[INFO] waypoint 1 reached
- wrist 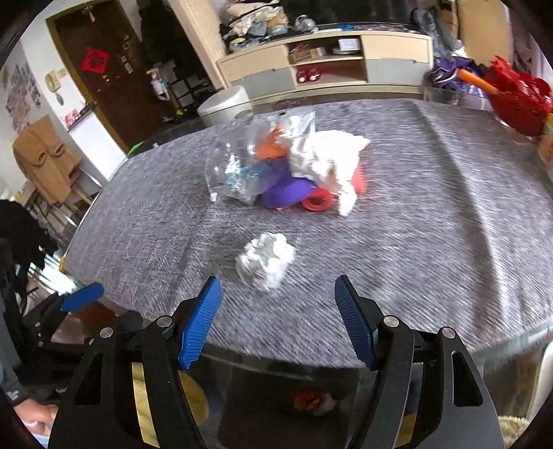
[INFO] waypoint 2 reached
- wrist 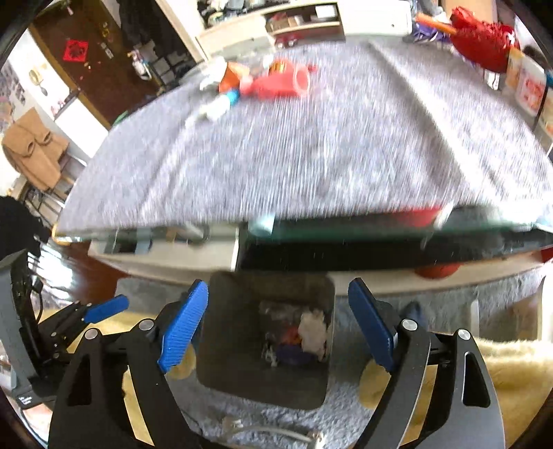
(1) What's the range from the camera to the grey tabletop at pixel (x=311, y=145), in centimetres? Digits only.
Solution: 17.3
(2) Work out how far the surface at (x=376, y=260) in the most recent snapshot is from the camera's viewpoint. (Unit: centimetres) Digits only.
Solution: 28.0
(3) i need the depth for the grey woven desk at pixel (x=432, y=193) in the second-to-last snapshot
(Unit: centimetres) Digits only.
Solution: 17.4
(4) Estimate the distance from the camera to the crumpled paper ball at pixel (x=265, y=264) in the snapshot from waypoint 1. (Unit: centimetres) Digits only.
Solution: 15.9
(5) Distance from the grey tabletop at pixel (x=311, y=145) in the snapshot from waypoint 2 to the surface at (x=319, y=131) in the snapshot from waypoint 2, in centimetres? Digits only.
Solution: 1.8
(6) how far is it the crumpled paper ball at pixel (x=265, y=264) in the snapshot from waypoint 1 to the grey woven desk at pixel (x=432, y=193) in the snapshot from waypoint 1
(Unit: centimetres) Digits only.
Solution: 18.1
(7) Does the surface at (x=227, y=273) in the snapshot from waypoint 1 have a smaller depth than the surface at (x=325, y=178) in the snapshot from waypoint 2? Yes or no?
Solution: no
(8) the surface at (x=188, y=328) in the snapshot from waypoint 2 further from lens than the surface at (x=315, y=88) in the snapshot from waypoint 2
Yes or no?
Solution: no
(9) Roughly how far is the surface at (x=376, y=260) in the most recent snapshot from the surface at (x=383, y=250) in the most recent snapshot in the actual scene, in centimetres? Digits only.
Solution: 1.9
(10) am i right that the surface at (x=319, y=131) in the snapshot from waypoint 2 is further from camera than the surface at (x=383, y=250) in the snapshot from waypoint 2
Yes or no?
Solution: no
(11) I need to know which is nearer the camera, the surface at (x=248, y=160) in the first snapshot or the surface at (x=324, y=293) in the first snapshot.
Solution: surface at (x=324, y=293) in the first snapshot
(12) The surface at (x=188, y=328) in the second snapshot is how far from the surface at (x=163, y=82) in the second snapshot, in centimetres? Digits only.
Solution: 241.2
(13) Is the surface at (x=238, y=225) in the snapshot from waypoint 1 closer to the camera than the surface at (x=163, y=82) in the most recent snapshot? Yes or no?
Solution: yes
